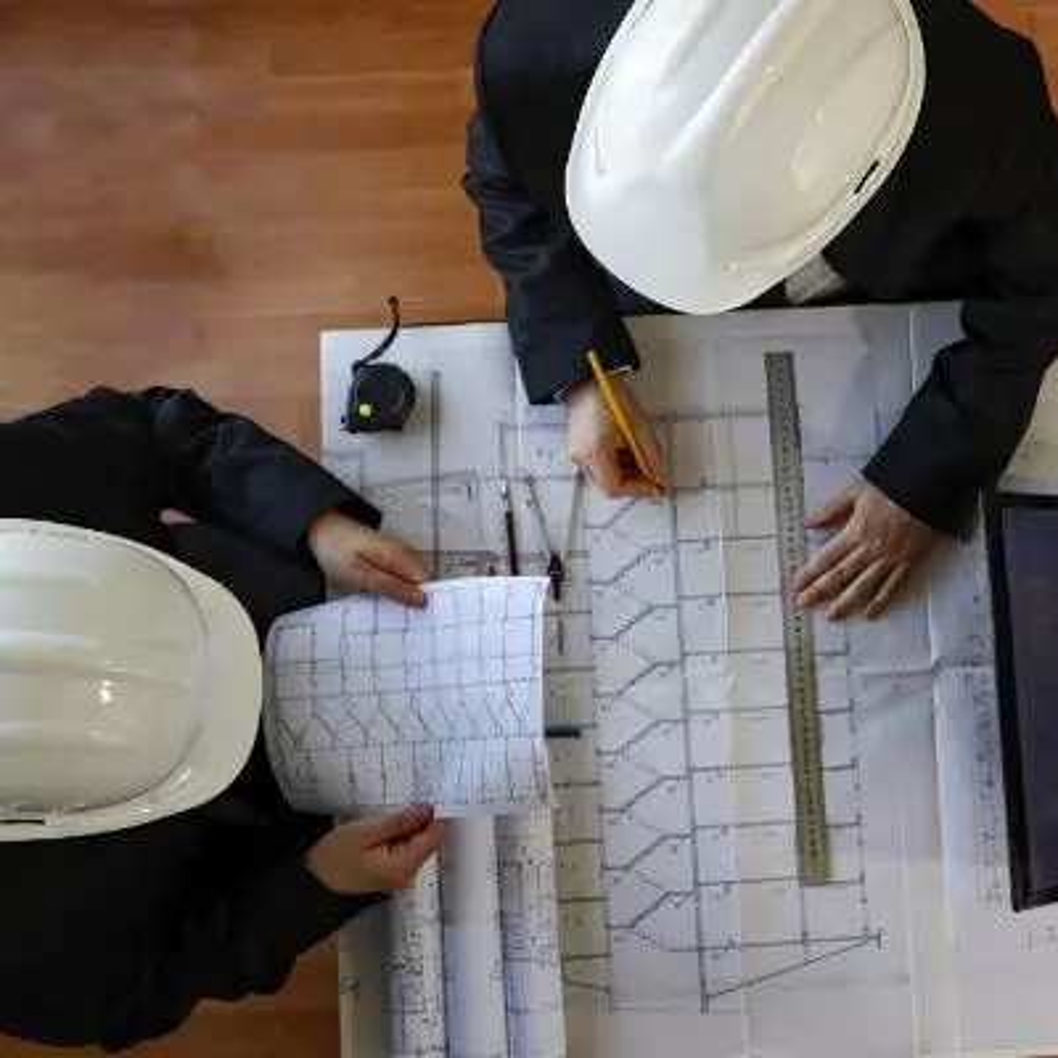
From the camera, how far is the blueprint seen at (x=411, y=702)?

197 cm

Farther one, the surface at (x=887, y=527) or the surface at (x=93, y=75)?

the surface at (x=93, y=75)

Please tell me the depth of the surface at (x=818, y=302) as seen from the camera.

215 cm

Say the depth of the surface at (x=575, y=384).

208 cm

